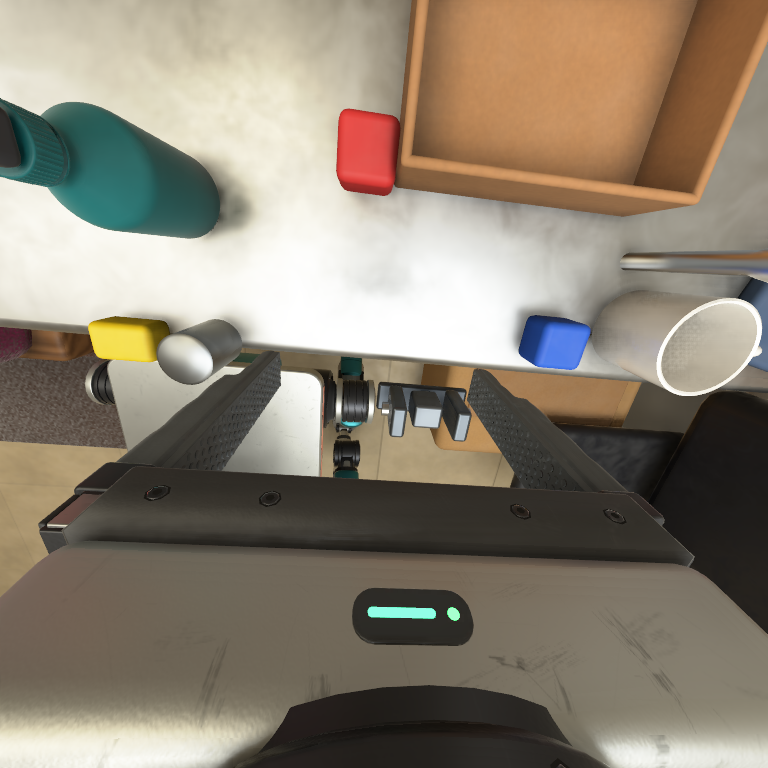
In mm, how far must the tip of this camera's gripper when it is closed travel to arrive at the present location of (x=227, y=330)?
209

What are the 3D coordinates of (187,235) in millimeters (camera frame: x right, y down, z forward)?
(-182, -137, 283)

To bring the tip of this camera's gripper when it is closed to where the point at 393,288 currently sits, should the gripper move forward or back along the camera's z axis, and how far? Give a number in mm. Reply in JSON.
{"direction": "forward", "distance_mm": 126}

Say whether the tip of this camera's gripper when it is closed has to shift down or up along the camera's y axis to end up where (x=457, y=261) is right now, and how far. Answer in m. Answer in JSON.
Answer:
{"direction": "up", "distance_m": 0.126}

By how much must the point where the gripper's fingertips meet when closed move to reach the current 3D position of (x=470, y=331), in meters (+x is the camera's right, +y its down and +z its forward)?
(0.105, -0.056, 0.147)

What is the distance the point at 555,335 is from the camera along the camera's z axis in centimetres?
30.9

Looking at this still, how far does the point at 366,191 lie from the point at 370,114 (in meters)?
0.055

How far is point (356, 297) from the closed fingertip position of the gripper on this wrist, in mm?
159

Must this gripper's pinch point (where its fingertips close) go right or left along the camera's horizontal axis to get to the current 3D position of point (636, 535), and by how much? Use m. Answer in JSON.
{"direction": "right", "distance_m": 0.062}

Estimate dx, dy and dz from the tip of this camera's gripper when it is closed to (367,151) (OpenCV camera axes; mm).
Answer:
(-9, -182, 37)

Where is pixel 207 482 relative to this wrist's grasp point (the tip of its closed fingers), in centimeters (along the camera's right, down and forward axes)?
(-3.7, 2.8, -13.7)

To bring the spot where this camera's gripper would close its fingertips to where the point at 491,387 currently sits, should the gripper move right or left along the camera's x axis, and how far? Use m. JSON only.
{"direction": "right", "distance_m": 0.067}

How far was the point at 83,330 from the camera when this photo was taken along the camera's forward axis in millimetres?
340

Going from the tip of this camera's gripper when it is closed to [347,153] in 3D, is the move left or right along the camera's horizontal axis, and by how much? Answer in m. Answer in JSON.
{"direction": "left", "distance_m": 0.025}

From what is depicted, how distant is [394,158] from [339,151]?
45 millimetres

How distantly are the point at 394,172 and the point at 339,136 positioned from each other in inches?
1.97

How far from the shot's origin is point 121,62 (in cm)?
25.7

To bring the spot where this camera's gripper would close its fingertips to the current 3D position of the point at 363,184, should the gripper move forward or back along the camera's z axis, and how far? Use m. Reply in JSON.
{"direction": "forward", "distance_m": 0.051}

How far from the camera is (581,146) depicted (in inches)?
11.19

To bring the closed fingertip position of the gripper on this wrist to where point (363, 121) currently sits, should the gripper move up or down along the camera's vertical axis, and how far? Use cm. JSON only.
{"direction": "up", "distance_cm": 19.9}
